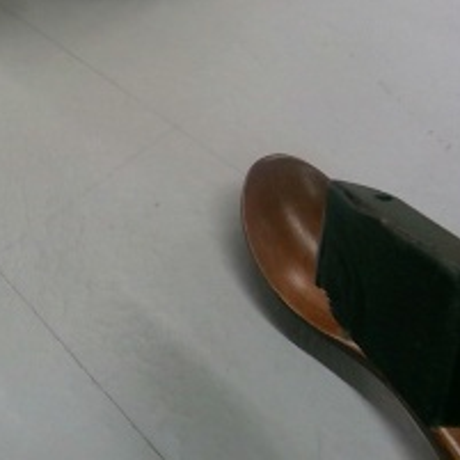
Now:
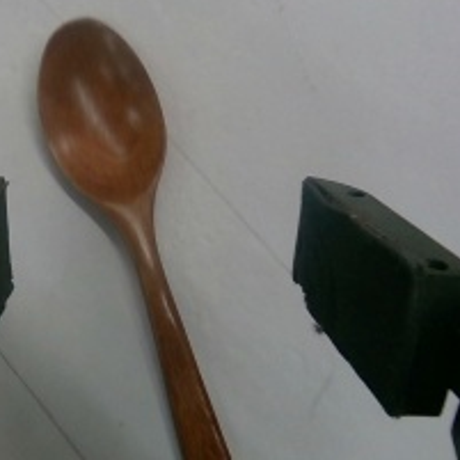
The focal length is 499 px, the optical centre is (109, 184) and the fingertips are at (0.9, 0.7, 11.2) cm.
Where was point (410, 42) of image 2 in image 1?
out of view
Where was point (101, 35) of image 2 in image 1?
[300, 167]
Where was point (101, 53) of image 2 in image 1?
[305, 181]
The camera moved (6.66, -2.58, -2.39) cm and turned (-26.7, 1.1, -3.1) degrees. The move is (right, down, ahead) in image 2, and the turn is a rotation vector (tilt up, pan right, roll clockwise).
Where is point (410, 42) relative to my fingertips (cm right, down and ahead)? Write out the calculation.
Match in image 1: out of view, so can't triangulate
Depth ≈ 19.7 cm
Right of the camera = (x - centre x) * depth / focal length = (410 - 109) * 19.7 / 499 = 11.9 cm
Down from the camera = (y - centre y) * depth / focal length = (42 - 184) * 19.7 / 499 = -5.6 cm
From the fingertips = (right, down, depth) - fingertips = (11.9, -5.6, 19.7) - (0.9, 0.7, 11.2) = (11.0, -6.3, 8.5) cm
Between the fingers? no
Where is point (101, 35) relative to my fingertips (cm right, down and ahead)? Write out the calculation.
Match in image 1: (300, 167)
Lens distortion: small
Corrected for the turn = (300, 167) rotated by (26.7, -1.1, 3.1) degrees = (321, -75)
Disparity in x = 321 - 101 = 220 px
Pixels from centre = 321 - 109 = 212 px
Depth = (focal length * move right - pixels from centre * move ahead) / disparity = (499 * 6.66 - 212 * (-2.39)) / 220 = (3323.34 - (-506.68)) / 220 = 3830.02 / 220 = 17.4 cm
Right of the camera = (x - centre x) * depth / focal length = (101 - 109) * 17.4 / 499 = -0.3 cm
Down from the camera = (y - centre y) * depth / focal length = (35 - 184) * 17.4 / 499 = -5.2 cm
From the fingertips = (right, down, depth) - fingertips = (-0.3, -5.2, 17.4) - (0.9, 0.7, 11.2) = (-1.2, -5.9, 6.2) cm
Between the fingers? no
